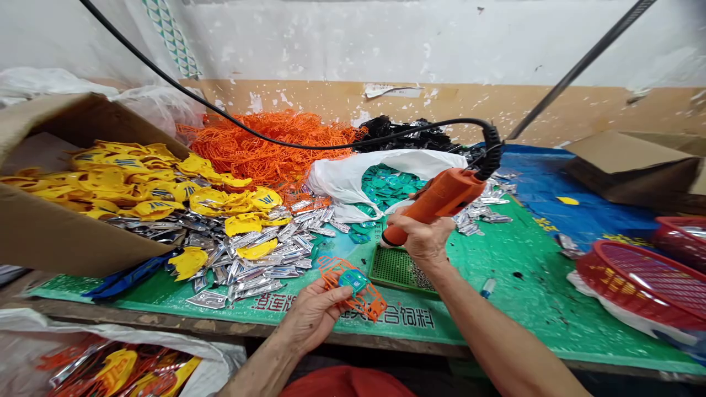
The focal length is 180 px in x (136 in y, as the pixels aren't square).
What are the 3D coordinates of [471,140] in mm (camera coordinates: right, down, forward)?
(581, -371, 804)

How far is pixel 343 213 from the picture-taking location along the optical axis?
0.435 m

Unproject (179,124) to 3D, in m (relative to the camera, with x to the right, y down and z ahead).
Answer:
(-0.467, -0.287, 0.491)

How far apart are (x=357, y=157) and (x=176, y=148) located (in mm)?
460

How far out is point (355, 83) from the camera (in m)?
0.657

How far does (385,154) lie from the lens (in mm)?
465

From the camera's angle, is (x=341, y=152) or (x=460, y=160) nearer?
(x=460, y=160)

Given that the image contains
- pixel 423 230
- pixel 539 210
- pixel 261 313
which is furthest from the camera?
pixel 539 210

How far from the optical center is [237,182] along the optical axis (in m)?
0.449

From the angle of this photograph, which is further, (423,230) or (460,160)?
(460,160)

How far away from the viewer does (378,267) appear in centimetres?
32.8

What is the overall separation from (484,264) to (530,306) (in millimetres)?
91

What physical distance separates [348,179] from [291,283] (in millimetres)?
320

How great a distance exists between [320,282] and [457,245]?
31.2 cm

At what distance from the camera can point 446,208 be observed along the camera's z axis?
19.2cm

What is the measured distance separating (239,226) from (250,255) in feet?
0.308

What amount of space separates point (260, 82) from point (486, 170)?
887mm

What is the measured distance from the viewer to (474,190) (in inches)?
6.58

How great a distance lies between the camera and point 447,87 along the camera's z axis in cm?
63.2

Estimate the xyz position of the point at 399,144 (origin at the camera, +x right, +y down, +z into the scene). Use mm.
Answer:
(199, -275, 637)

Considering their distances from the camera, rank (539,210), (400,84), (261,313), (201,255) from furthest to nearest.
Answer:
(400,84) → (539,210) → (201,255) → (261,313)

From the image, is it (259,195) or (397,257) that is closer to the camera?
(397,257)

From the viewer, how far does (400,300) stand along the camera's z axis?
0.956 feet
